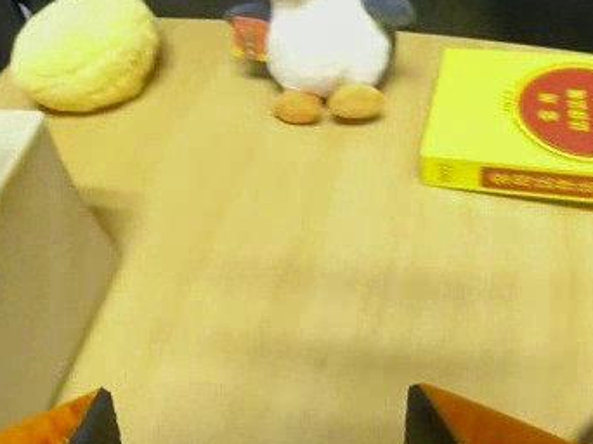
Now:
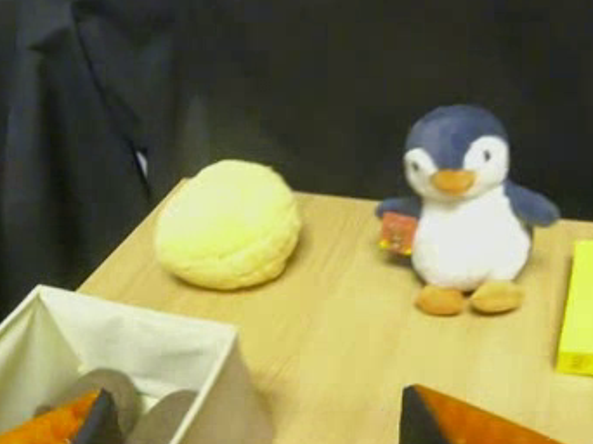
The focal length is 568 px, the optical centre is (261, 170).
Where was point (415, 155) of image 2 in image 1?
out of view
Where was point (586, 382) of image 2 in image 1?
[458, 197]
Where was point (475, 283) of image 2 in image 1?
[332, 86]
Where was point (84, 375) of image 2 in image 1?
out of view
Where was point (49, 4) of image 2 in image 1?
out of view
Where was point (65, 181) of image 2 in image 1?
out of view
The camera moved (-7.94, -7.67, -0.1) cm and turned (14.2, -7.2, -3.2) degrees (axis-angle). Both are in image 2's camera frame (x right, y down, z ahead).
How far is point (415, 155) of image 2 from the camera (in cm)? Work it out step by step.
In image 1: out of view, so can't triangulate
Depth: about 52.3 cm
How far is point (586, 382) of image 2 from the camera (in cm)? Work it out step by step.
In image 1: (458, 197)
Lens distortion: too large to triangulate
Depth: about 42.5 cm
